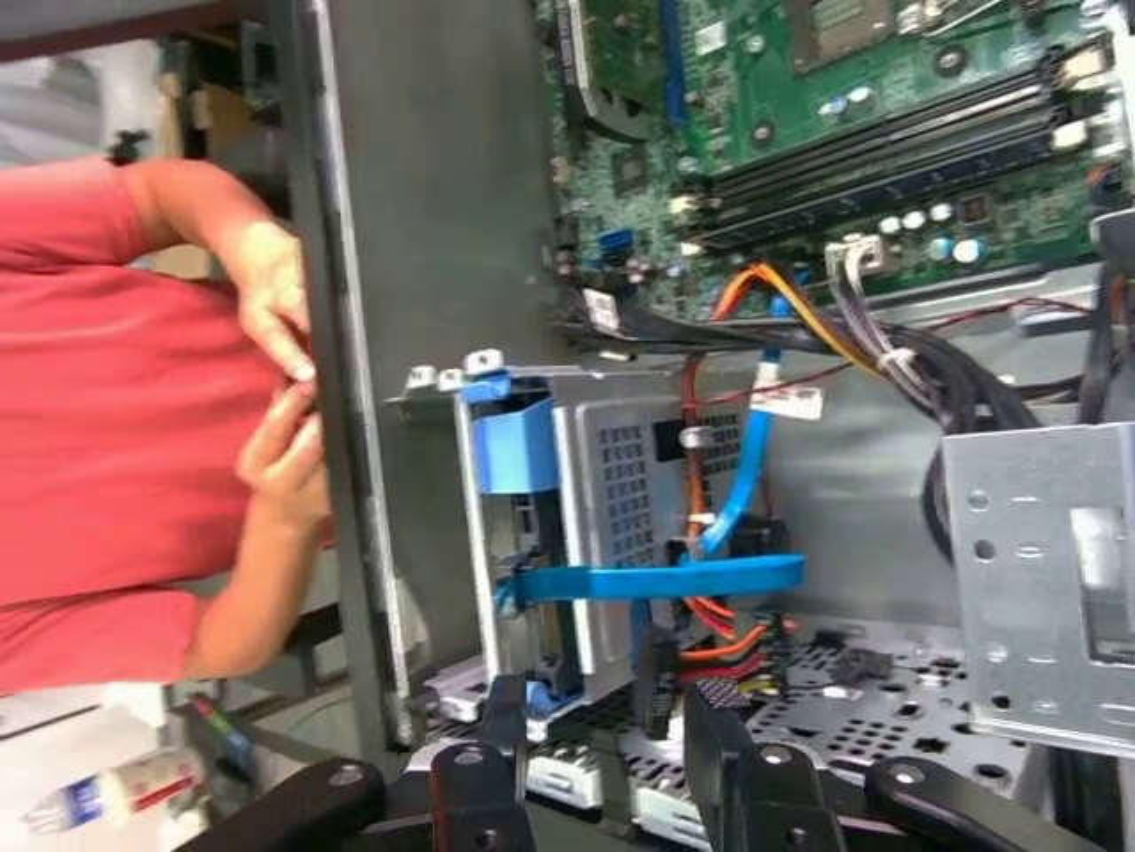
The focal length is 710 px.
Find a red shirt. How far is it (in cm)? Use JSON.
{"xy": [135, 389], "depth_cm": 67.9}
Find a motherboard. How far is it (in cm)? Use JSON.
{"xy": [940, 134], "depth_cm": 25.8}
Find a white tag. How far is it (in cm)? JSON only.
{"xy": [600, 302], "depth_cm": 28.6}
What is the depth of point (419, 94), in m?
0.310
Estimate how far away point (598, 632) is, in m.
0.236
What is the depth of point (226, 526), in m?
0.751
